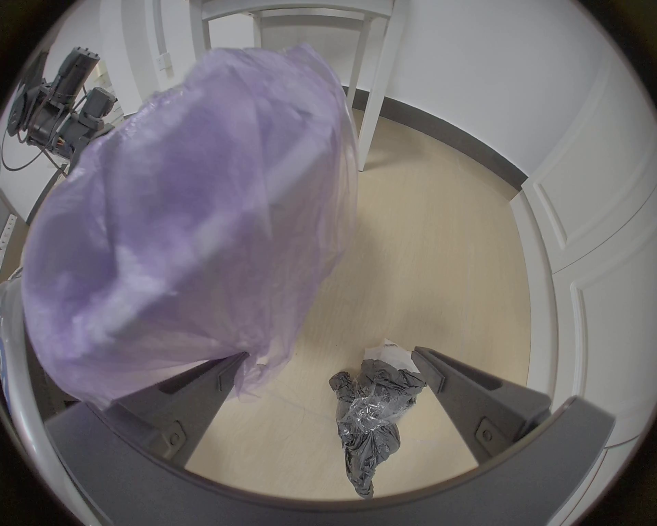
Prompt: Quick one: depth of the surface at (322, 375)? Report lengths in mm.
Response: 225 mm.

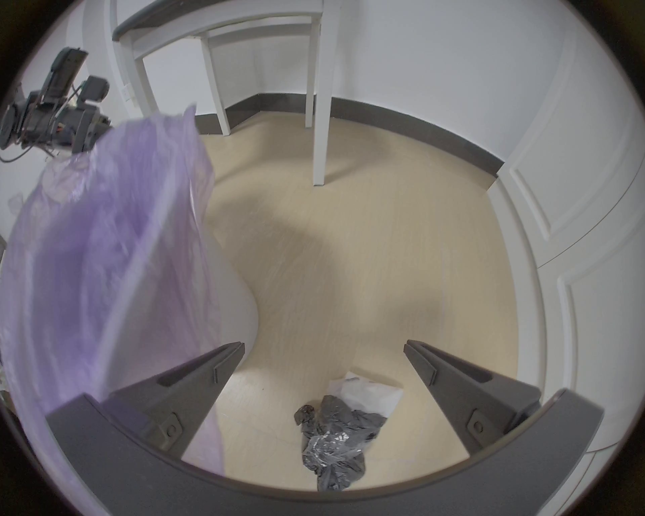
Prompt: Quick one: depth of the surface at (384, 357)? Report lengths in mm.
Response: 244 mm.

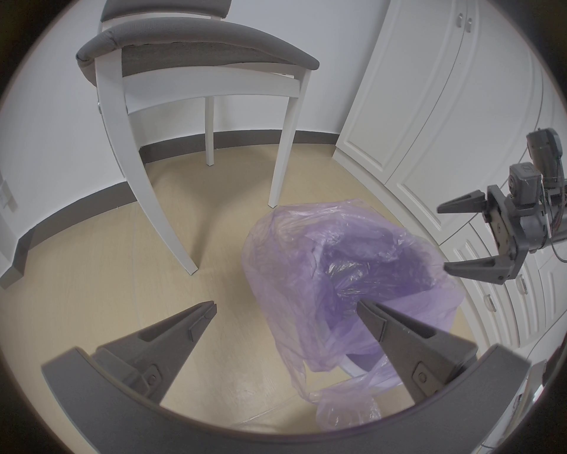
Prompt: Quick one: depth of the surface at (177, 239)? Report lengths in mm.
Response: 243 mm.

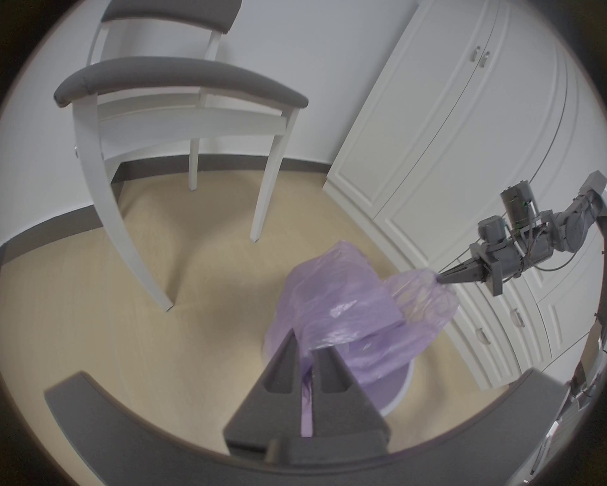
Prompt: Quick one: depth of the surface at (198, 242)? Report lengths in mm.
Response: 456 mm.

